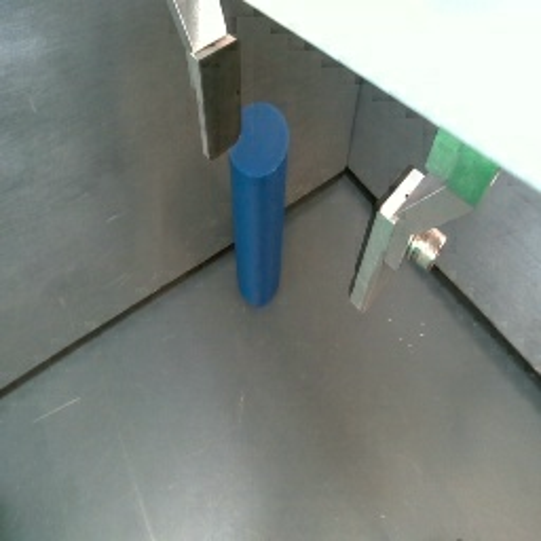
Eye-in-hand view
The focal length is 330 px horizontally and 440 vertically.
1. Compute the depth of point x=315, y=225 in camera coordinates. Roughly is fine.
298mm
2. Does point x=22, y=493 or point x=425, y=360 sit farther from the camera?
point x=425, y=360
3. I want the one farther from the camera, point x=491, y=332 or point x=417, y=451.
point x=491, y=332
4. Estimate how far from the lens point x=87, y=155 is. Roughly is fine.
227mm
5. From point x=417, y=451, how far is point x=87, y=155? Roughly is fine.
266mm
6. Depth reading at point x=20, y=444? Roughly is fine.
211mm
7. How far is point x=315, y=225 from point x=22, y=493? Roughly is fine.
255mm
